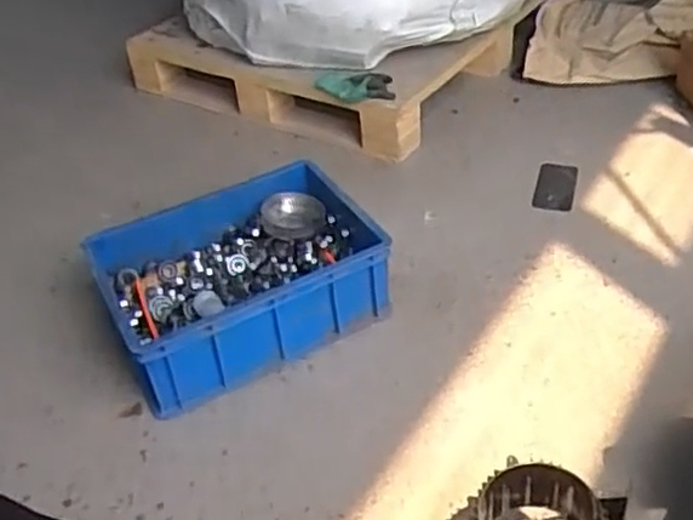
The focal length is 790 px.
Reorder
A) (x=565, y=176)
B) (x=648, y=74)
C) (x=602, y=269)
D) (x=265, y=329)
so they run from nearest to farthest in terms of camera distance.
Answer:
(x=265, y=329)
(x=602, y=269)
(x=565, y=176)
(x=648, y=74)

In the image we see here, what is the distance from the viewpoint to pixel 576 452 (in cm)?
101.9

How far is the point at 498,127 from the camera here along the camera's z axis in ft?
5.285

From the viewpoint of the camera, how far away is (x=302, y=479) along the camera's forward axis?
1.036m

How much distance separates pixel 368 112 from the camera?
1.515 metres

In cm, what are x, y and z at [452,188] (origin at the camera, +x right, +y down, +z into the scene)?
(19.9, -13.4, 147.2)

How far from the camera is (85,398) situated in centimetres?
118.8

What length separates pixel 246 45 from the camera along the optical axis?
162.9 cm

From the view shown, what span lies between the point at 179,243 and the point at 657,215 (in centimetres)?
83.2

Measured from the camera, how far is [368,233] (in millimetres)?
1258

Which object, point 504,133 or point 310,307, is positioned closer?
point 310,307

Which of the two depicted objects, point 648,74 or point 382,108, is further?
point 648,74

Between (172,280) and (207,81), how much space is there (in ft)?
2.080

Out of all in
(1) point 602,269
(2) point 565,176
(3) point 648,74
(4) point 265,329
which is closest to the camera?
(4) point 265,329

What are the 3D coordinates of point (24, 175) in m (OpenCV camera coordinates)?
(-0.766, -0.205, 1.927)

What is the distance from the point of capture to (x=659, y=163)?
1.489m

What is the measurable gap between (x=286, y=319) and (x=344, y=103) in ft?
1.889

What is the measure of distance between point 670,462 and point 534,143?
739 millimetres

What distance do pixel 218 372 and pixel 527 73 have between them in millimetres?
1011

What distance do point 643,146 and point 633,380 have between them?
2.008 feet

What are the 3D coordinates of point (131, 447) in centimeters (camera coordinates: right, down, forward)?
(-28.6, 24.9, 110.2)

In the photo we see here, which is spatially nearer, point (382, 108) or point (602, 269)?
point (602, 269)

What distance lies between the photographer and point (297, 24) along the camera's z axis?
61.38 inches
